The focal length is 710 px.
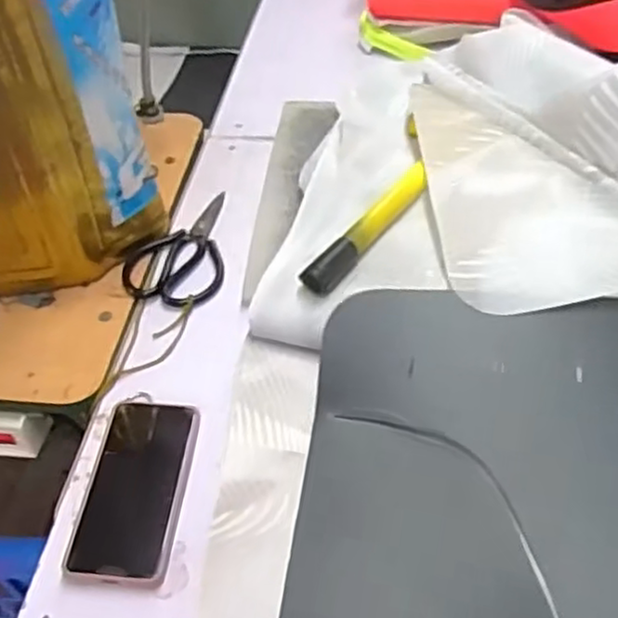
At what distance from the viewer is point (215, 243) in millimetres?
771

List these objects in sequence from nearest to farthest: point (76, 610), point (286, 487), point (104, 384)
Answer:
point (76, 610), point (286, 487), point (104, 384)

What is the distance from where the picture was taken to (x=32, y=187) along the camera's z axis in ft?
2.110

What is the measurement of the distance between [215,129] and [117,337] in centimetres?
35.9

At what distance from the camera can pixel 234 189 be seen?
2.759 ft

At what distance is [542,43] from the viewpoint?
78.9 cm

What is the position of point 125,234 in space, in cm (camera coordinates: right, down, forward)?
(-18.8, -7.3, 73.6)

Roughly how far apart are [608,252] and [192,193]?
1.502 feet

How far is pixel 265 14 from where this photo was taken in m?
1.136

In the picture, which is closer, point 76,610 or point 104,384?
point 76,610

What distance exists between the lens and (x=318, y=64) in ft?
3.477

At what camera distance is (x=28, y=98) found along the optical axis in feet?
1.935

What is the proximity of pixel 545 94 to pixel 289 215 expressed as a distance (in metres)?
0.301

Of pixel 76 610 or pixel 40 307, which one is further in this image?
pixel 40 307

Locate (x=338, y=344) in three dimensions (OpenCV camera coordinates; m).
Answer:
(0.027, 0.034, 0.633)

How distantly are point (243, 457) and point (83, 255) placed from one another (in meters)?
0.280

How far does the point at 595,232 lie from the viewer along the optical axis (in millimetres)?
635

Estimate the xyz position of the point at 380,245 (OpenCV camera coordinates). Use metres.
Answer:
(0.070, -0.059, 0.700)

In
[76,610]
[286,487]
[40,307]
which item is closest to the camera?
[76,610]

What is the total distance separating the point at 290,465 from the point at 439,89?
0.457 m

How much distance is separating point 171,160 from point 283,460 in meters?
0.447

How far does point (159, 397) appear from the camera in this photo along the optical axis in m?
0.635

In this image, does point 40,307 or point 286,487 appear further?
point 40,307
